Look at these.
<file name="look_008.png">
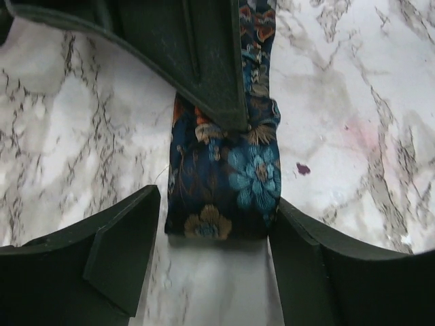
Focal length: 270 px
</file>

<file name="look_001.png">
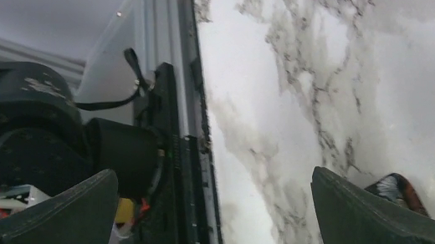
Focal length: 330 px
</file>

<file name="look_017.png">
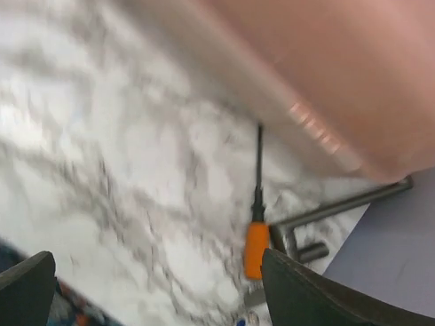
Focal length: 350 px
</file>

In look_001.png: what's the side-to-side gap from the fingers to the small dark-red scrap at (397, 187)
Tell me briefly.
Probably 76 mm right.
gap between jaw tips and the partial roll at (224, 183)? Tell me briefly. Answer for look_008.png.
I'd put it at 31 mm.
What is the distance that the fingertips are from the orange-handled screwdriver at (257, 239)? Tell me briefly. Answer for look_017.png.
approx 265 mm
